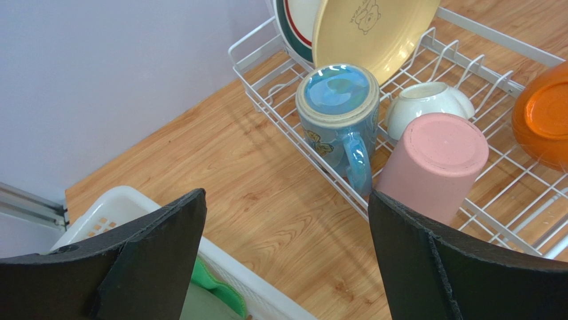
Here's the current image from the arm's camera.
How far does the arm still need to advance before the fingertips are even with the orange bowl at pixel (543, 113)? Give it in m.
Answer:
It's 0.134 meters.
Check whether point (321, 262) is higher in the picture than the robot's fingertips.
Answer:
No.
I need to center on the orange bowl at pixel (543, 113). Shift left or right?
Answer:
Right, as far as I can tell.
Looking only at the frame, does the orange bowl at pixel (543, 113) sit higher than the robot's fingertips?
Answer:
Yes.
